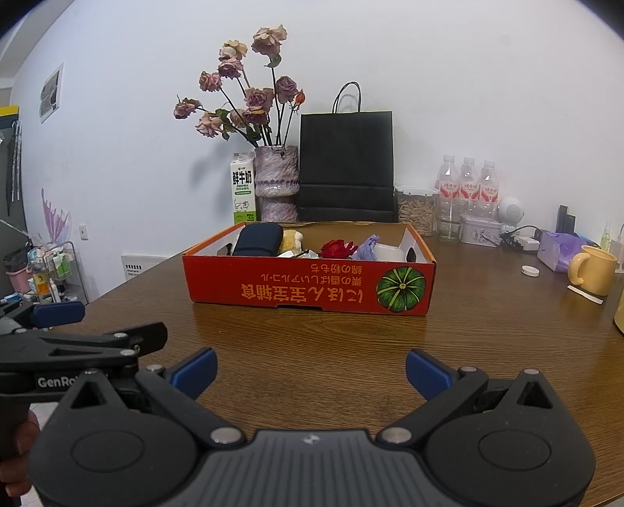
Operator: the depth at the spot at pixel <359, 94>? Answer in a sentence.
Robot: The distance from the camera to the spot at pixel <359, 94> is 71.2 centimeters.
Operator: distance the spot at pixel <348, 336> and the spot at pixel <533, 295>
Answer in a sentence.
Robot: The distance from the spot at pixel <348, 336> to the spot at pixel <533, 295> is 33.9 centimeters.
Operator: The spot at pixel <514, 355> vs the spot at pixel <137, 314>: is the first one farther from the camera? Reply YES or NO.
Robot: NO
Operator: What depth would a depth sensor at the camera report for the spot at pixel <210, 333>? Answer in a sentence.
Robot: The depth of the spot at pixel <210, 333> is 32.4 centimeters.
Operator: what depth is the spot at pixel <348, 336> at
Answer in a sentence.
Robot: The spot at pixel <348, 336> has a depth from the camera of 31.4 centimeters.
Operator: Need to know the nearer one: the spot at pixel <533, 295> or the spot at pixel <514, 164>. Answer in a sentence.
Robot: Between the spot at pixel <533, 295> and the spot at pixel <514, 164>, the lens is nearest to the spot at pixel <533, 295>.
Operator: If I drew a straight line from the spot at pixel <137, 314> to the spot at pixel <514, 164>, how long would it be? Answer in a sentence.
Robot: Going straight from the spot at pixel <137, 314> to the spot at pixel <514, 164> covers 98.4 centimeters.
